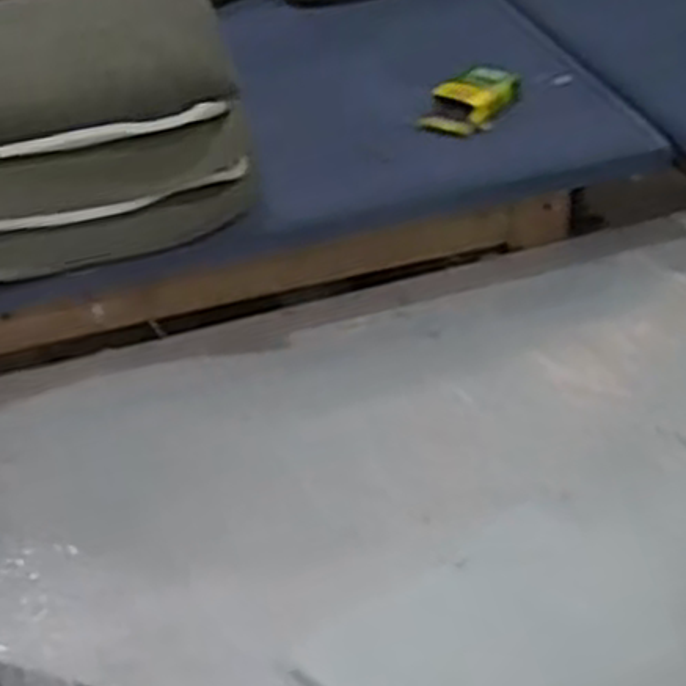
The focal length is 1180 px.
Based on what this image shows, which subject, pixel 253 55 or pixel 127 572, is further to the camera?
pixel 253 55

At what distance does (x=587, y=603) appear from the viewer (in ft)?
3.521

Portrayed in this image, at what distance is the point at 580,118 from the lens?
160.3 centimetres

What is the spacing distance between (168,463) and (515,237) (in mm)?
590

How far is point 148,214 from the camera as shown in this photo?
1.416 meters

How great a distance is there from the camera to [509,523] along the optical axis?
4.009ft

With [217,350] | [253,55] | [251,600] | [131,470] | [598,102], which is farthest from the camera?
[253,55]

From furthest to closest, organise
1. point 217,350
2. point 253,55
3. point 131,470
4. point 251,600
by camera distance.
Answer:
point 253,55 > point 217,350 > point 131,470 > point 251,600

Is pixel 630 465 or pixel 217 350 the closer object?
pixel 630 465

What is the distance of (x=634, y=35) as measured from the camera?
5.816 ft

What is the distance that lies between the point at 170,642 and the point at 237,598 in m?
0.087

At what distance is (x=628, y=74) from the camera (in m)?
1.713

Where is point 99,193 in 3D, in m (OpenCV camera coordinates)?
(-0.284, -0.173, 1.375)

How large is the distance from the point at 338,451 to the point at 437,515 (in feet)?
0.512

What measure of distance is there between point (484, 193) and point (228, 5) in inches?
29.63

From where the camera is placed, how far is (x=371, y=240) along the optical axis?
1595 mm

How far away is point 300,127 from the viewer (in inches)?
73.59

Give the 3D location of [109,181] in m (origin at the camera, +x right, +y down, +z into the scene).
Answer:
(-0.272, -0.187, 1.370)

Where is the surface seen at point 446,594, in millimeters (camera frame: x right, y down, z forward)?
(101, 245, 1138)

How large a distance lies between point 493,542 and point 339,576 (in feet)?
0.524

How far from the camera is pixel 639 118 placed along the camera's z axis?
1.586 m

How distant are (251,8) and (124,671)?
4.376 feet
